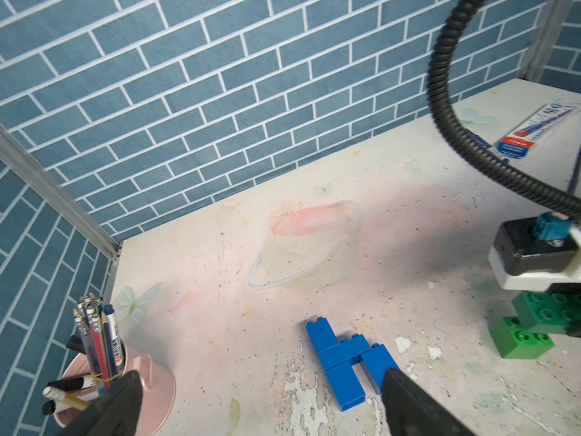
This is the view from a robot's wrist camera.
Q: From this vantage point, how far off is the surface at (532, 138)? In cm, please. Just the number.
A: 53.2
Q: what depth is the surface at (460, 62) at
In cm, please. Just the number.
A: 65.9
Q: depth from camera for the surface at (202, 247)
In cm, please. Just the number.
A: 52.5
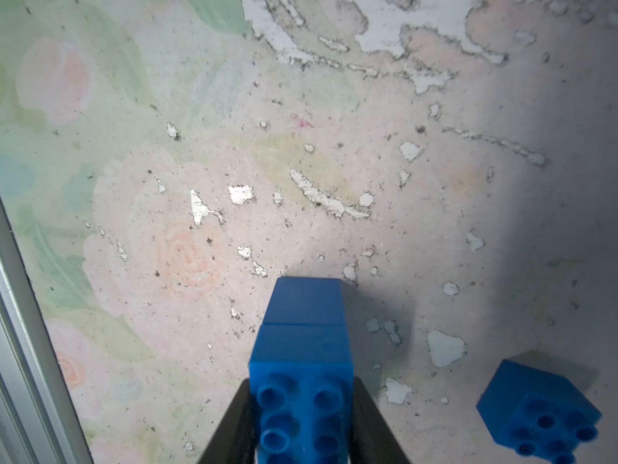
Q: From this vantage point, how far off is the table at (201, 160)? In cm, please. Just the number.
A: 12.1
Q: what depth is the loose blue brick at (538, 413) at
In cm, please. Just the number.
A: 11.3
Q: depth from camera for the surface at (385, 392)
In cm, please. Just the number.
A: 14.4
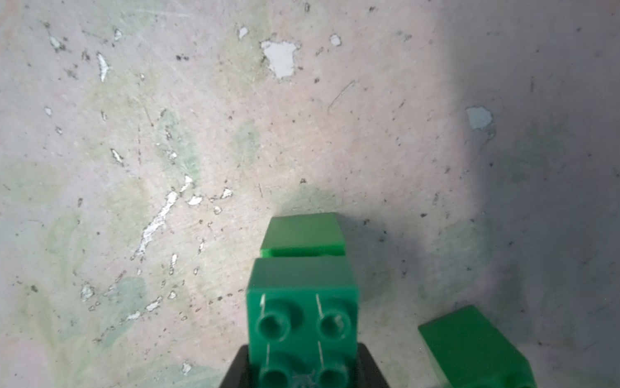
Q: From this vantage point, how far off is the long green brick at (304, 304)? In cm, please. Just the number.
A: 7.8
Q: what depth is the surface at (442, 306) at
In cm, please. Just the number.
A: 15.2
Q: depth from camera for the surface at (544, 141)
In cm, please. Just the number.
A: 13.7
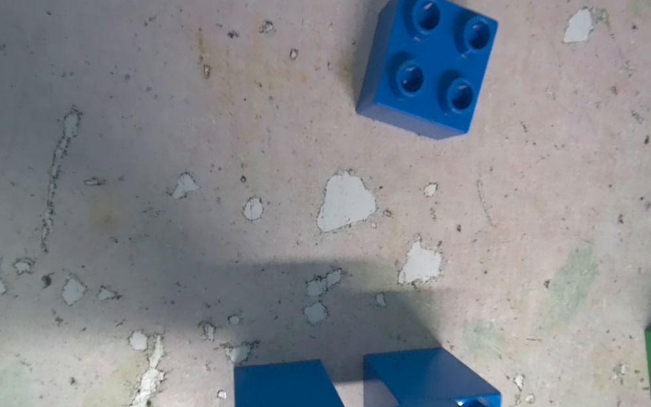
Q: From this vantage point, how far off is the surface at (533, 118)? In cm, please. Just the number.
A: 16.3
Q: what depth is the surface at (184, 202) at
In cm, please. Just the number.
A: 14.0
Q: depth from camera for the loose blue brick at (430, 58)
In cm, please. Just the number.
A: 13.5
